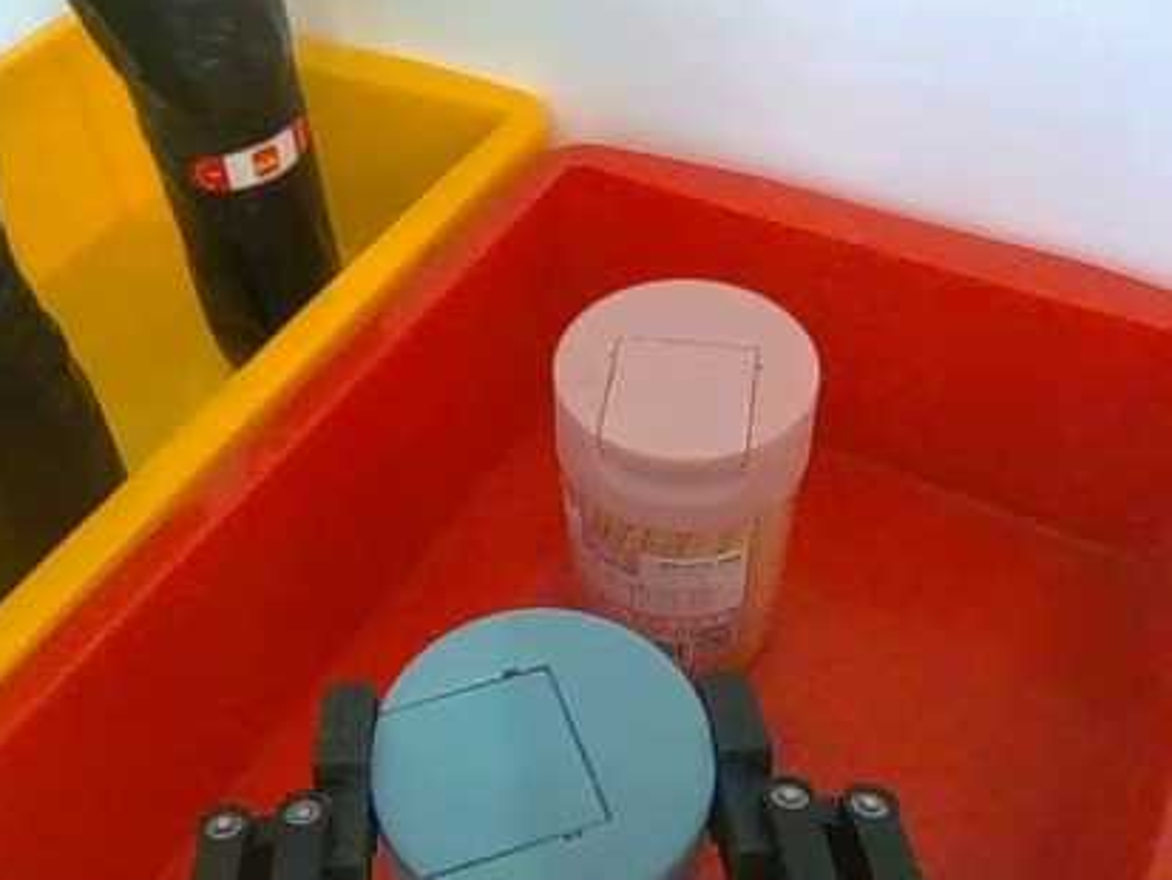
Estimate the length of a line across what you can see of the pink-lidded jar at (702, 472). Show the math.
True span ≈ 4.5 cm
Opposite edges: (558, 455), (798, 484)
Apparent span = sqrt((798 - 558)^2 + (484 - 455)^2) = 242 px
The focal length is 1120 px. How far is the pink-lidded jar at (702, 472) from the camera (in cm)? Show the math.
Distance from the camera = focal length * true span / apparent span = 1120 * 4.5 / 242 = 20.8 cm
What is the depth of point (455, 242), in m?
0.266
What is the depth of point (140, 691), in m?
0.207
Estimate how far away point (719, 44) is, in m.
0.269
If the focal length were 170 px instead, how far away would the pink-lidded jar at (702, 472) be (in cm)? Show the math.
Distance from the camera = focal length * true span / apparent span = 170 * 4.5 / 242 = 3.2 cm
